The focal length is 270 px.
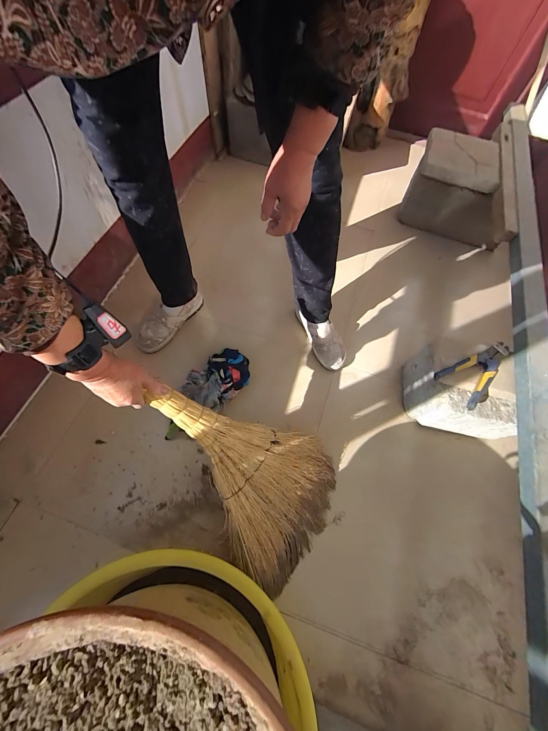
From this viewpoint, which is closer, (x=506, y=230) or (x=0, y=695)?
(x=0, y=695)

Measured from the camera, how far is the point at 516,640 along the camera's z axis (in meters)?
0.567

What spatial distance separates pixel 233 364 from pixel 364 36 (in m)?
0.613

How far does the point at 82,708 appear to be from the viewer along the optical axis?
268 millimetres

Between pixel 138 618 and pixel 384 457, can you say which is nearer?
pixel 138 618

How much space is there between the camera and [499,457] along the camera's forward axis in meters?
0.717

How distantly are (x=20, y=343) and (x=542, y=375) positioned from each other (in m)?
0.882

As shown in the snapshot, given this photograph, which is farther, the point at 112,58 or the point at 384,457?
the point at 384,457

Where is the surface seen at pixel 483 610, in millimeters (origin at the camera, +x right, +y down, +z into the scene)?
(447, 523, 586)

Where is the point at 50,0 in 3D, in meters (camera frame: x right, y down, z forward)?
(-0.129, -0.211, 0.159)

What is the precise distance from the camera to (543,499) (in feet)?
1.551

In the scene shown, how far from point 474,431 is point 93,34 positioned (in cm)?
89.4

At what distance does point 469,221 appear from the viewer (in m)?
0.993

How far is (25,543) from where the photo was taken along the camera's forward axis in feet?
1.955

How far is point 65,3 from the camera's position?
0.166 m

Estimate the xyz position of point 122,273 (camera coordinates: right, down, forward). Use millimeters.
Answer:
(-487, -297, 885)

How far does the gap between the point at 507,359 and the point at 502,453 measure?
27.1 cm

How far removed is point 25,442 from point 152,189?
666mm

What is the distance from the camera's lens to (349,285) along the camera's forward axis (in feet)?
3.284

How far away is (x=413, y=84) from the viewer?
1.191 m

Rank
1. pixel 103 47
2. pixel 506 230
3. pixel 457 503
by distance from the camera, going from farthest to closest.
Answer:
pixel 506 230 > pixel 457 503 > pixel 103 47

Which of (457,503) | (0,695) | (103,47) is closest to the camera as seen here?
(103,47)

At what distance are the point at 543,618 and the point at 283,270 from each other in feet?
4.550
